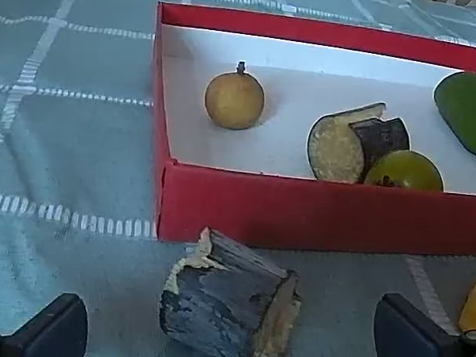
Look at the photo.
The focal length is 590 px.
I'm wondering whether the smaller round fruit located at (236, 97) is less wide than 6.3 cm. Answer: yes
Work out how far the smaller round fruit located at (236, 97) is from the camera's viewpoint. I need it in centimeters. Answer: 28 cm
